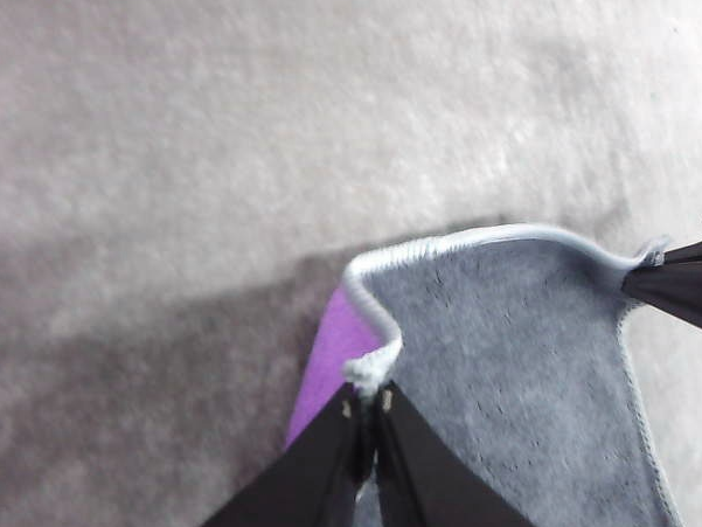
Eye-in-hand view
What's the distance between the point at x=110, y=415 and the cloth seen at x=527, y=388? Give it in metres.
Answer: 0.158 m
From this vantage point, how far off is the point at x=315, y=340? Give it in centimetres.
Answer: 15.0 cm
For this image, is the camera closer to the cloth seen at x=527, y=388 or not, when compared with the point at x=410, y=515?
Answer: no
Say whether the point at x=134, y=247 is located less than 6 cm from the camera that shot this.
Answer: no
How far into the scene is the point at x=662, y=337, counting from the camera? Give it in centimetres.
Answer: 31.9 cm
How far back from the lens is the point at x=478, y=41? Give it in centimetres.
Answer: 23.8 cm
